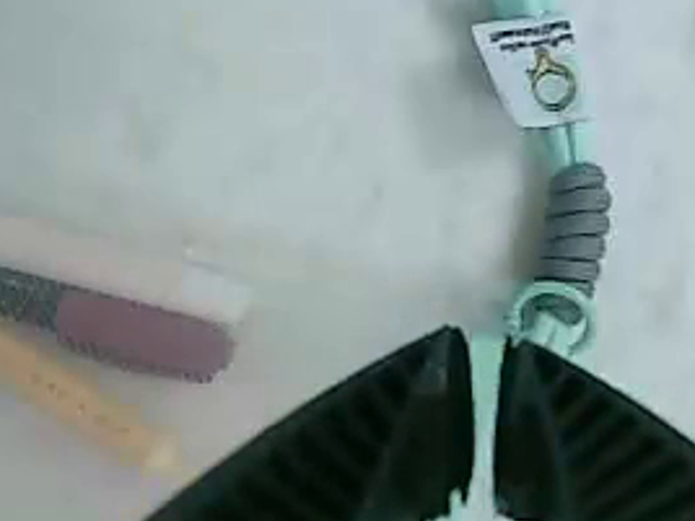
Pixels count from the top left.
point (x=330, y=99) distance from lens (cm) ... 30.5
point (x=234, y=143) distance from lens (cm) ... 30.5
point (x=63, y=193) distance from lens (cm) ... 30.5
